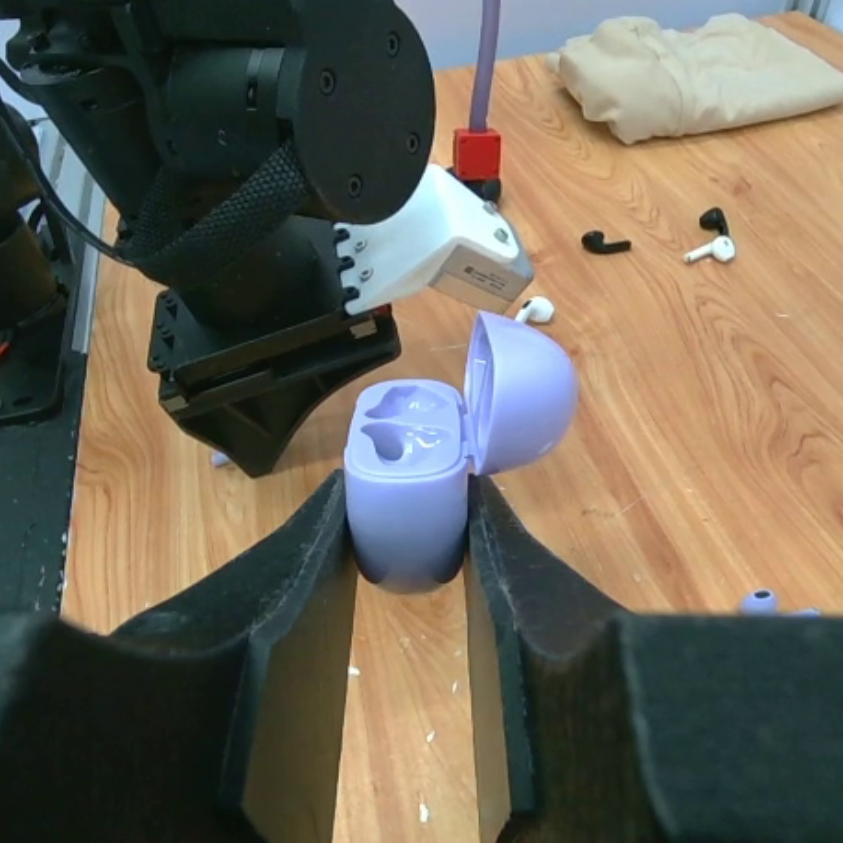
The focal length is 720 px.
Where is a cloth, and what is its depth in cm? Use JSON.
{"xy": [639, 78], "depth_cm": 55.2}
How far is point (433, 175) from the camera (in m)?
0.279
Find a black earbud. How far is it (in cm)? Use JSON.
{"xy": [593, 243], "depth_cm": 47.6}
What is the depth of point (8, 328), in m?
0.433
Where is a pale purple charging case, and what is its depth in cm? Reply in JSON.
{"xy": [418, 437], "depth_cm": 12.4}
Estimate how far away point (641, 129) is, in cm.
56.2
